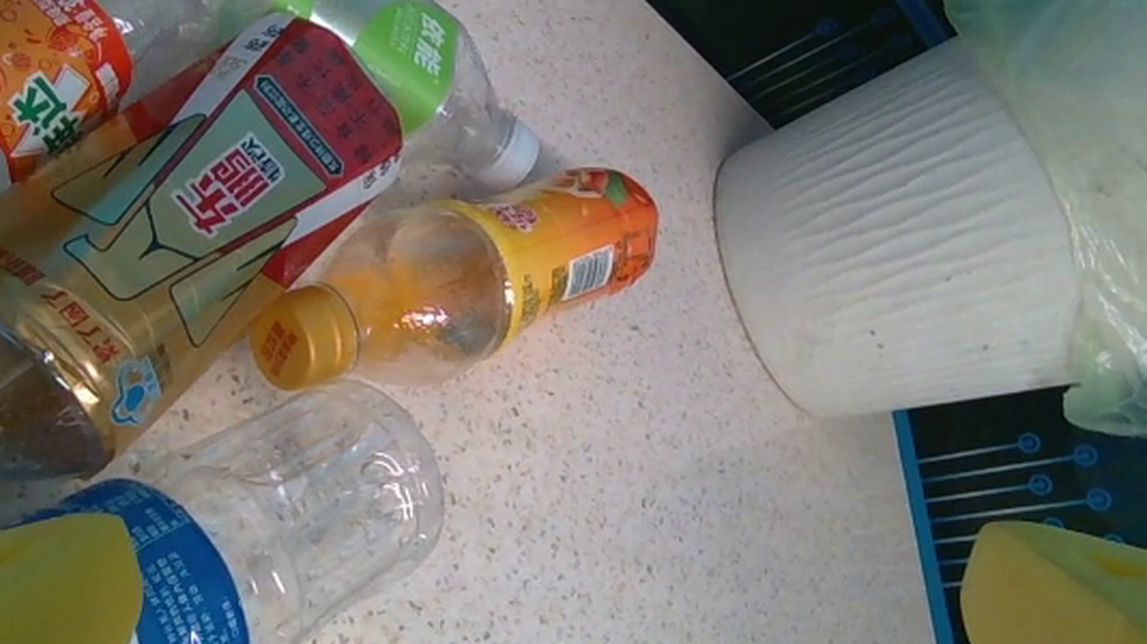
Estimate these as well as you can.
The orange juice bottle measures 5.8 centimetres across.
